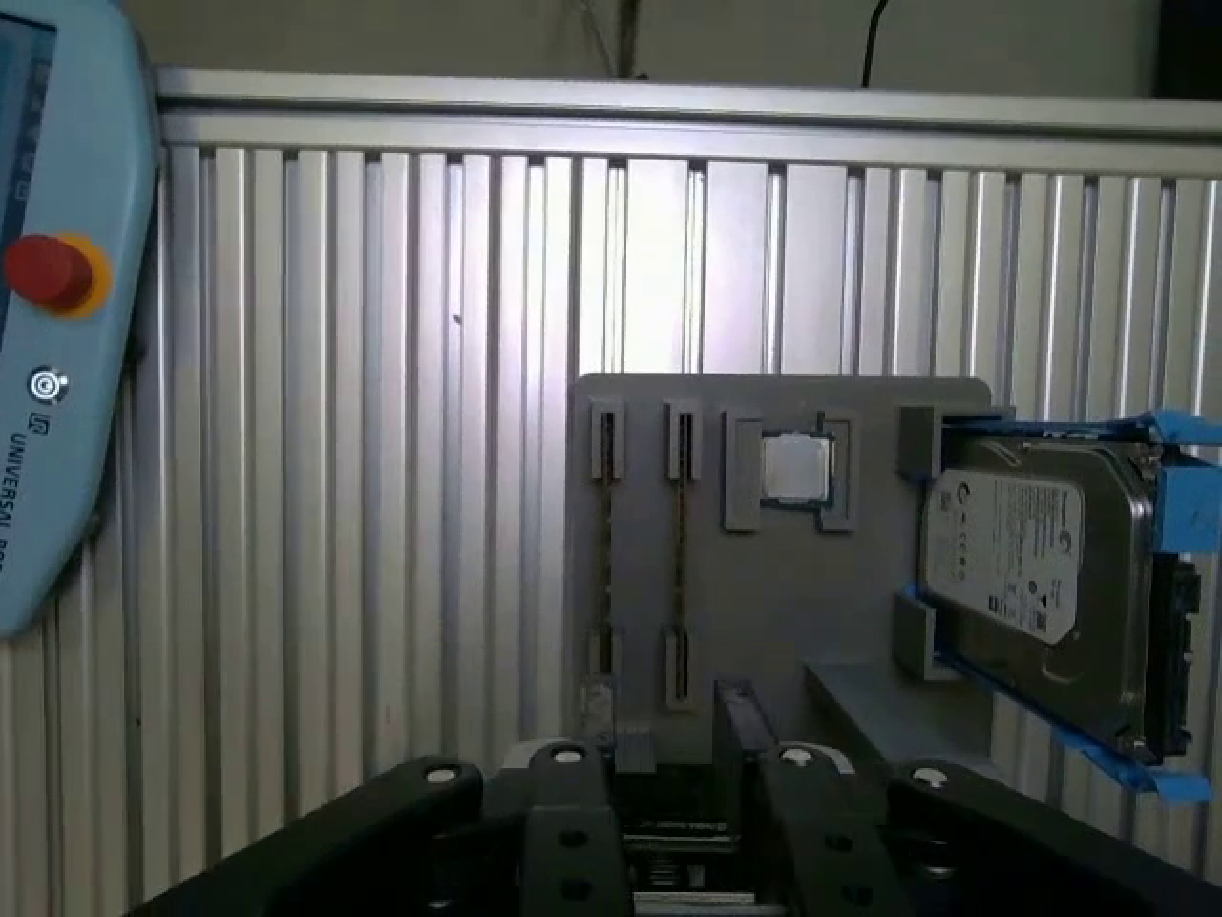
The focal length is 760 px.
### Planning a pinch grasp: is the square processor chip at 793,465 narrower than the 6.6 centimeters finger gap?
yes

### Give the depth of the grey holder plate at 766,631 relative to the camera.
37.4 centimeters

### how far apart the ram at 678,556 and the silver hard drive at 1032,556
15.4 centimeters

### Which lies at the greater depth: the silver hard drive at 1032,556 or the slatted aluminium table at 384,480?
the slatted aluminium table

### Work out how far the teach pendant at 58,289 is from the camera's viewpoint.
31.4 centimeters

